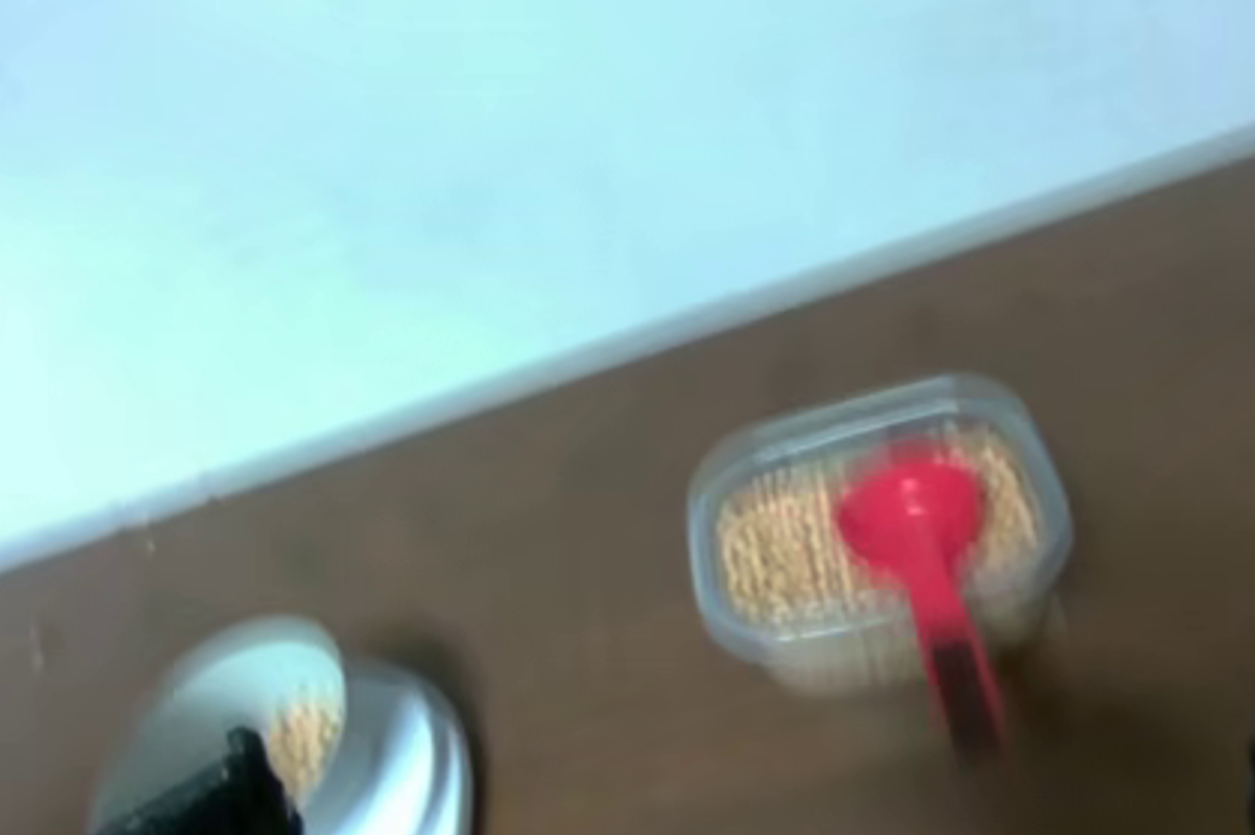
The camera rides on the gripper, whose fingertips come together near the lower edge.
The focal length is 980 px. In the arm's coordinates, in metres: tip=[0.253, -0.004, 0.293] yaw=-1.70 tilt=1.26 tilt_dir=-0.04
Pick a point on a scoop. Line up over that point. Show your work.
Scoop: pixel (912, 504)
Spot straight below the gripper: below the image
Gap right in the image ≈ 0.011 m
Gap up in the image ≈ 0.247 m
Image right, in the arm's axes = (cos(yaw), sin(yaw)) = (cos(-1.70), sin(-1.70)) = (-0.129, -0.992)
Image up, in the arm's axes = (-sin(yaw), cos(yaw)) = (0.992, -0.129)
Move = gap right × image right + gap up × image up = 0.011 × (-0.129, -0.992) + 0.247 × (0.992, -0.129) = (0.244, -0.043) m
Target = tip + move = (0.253, -0.004) + (0.244, -0.043) = (0.497, -0.047) m
Length of the move = √(0.244² + (-0.043)²) = 0.248 m
Lined up to begin with (within 0.02 m)? 0.248 ≥ 0.02, so no
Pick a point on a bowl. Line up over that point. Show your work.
Bowl: pixel (259, 680)
Spot straight below the gripper: below the image
Gap right in the image ≈ -0.304 m
Gap up in the image ≈ 0.215 m
Image right, in the arm's axes = (cos(yaw), sin(yaw)) = (cos(-1.70), sin(-1.70)) = (-0.129, -0.992)
Image up, in the arm's axes = (-sin(yaw), cos(yaw)) = (0.992, -0.129)
Move = gap right × image right + gap up × image up = -0.304 × (-0.129, -0.992) + 0.215 × (0.992, -0.129) = (0.252, 0.274) m
Target = tip + move = (0.253, -0.004) + (0.252, 0.274) = (0.505, 0.270) m
Length of the move = √(0.252² + 0.274²) = 0.372 m
Lined up to begin with (within 0.02 m)? 0.372 ≥ 0.02, so no
